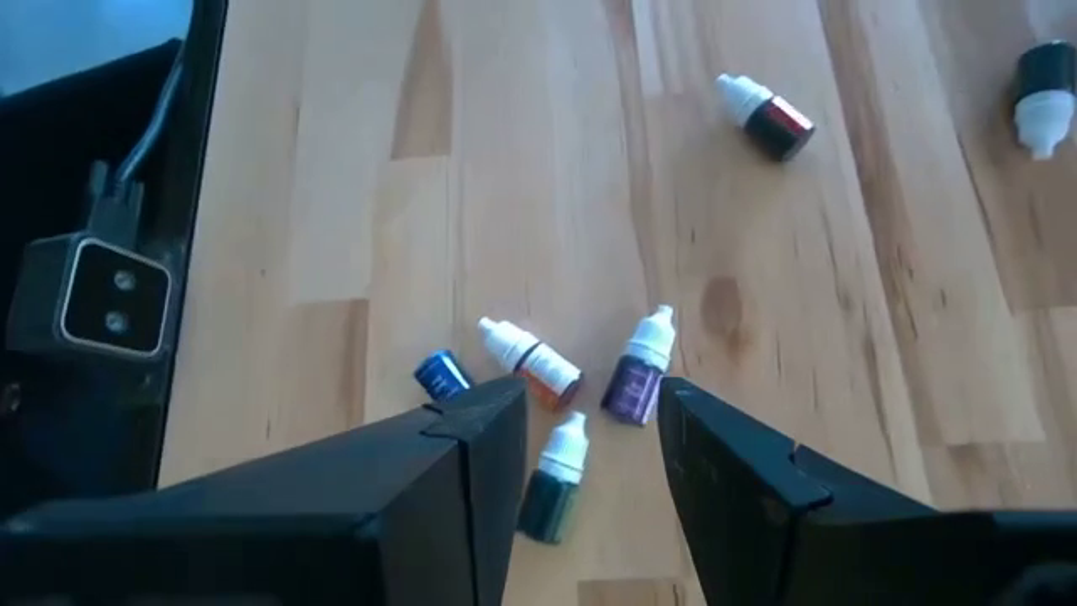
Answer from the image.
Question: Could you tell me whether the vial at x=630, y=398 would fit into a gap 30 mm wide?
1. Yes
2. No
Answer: 1. Yes

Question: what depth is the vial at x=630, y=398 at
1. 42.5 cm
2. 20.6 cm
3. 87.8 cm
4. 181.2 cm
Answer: 2. 20.6 cm

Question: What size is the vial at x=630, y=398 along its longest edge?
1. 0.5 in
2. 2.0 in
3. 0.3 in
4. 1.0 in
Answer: 2. 2.0 in

